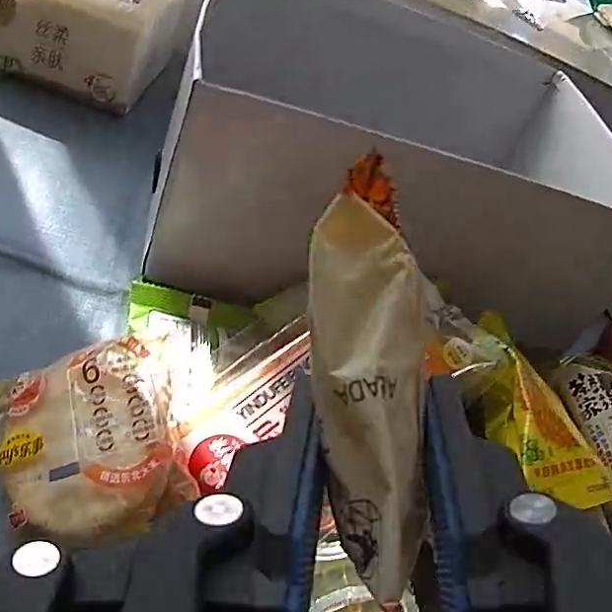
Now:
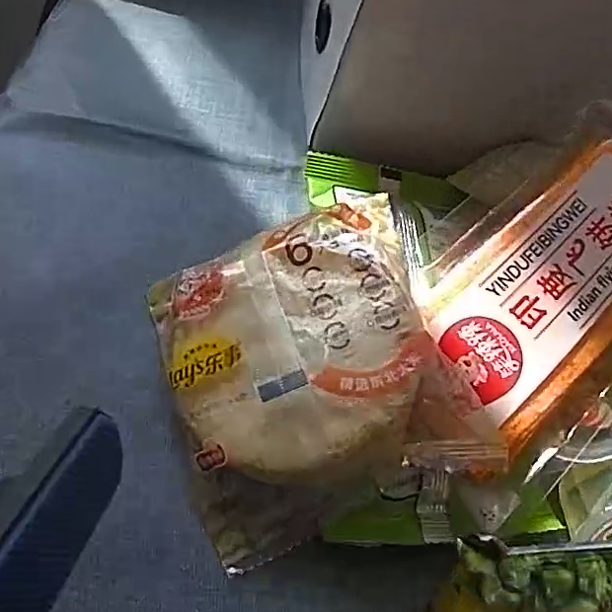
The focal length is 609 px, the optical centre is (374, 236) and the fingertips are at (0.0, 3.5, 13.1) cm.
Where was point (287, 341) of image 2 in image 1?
[72, 439]
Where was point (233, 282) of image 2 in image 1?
[46, 390]
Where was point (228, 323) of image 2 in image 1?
[38, 420]
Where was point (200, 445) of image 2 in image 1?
[11, 508]
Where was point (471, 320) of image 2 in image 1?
[220, 436]
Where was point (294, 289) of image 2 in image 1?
[83, 401]
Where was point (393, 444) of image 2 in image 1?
[144, 525]
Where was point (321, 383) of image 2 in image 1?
[88, 474]
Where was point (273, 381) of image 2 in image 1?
[59, 468]
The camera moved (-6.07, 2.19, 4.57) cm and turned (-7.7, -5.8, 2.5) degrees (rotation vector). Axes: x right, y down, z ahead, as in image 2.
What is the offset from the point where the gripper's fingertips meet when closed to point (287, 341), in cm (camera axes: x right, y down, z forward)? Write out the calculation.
Match in image 1: (72, 439)
Lens distortion: too large to triangulate
Estimated depth ≈ 16.0 cm
Right of the camera = (x - centre x) * depth / focal length = (287 - 374) * 16.0 / 609 = -2.3 cm
Down from the camera = (y - centre y) * depth / focal length = (341 - 236) * 16.0 / 609 = 2.8 cm
From the fingertips = (right, down, depth) - fingertips = (-2.3, 2.8, 16.0) - (0.0, 3.5, 13.1) = (-2.3, -0.7, 2.9) cm
Would closing now pinch that exact spot? no
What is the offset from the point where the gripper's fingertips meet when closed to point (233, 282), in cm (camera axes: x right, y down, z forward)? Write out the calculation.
Match in image 1: (46, 390)
Lens distortion: too large to triangulate
Estimated depth ≈ 17.6 cm
Right of the camera = (x - centre x) * depth / focal length = (233 - 374) * 17.6 / 609 = -4.1 cm
Down from the camera = (y - centre y) * depth / focal length = (282 - 236) * 17.6 / 609 = 1.3 cm
From the fingertips = (right, down, depth) - fingertips = (-4.1, 1.3, 17.6) - (0.0, 3.5, 13.1) = (-4.1, -2.2, 4.5) cm
Would closing now pinch that exact spot? no
